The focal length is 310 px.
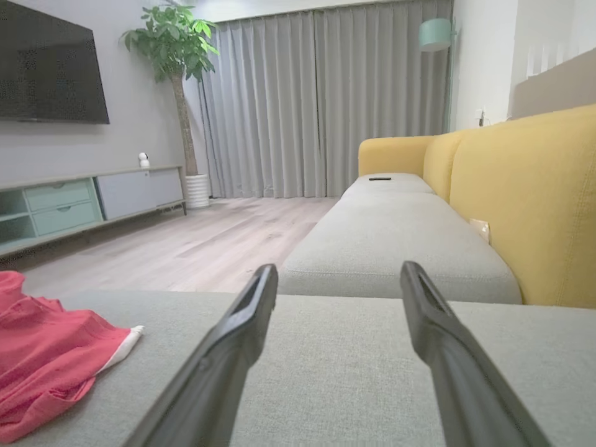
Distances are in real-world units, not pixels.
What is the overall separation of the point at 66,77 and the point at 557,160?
3.045 m

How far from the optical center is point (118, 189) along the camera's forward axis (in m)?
2.498

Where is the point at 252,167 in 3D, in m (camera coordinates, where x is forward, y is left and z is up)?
(4.114, 0.576, 0.708)

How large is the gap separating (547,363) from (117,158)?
3.330 m

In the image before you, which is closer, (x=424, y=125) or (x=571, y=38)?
(x=571, y=38)

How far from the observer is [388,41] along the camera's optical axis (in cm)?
336.7

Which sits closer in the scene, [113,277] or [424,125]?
[113,277]

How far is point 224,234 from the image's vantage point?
7.868 feet

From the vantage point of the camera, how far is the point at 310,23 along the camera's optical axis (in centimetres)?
355.4

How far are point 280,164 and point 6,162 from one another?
2511mm

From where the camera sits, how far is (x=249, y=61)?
3.837 meters

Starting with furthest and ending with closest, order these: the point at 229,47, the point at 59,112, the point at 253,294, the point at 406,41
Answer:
the point at 229,47, the point at 406,41, the point at 59,112, the point at 253,294

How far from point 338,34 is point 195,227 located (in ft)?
8.597

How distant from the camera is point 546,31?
1.416 m

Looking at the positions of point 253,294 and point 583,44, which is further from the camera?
point 583,44

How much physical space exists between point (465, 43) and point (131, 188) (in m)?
3.038

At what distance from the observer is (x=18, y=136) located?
220.8 cm

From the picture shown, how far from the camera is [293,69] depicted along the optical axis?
12.162 ft

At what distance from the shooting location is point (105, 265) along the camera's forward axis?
1891 millimetres

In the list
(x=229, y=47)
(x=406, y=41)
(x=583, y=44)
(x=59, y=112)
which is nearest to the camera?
(x=583, y=44)

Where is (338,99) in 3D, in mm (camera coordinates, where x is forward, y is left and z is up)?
(3642, -471, 1433)

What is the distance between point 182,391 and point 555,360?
38.3cm

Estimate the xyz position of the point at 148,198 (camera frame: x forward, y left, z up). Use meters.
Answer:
(2.789, 1.261, 0.201)
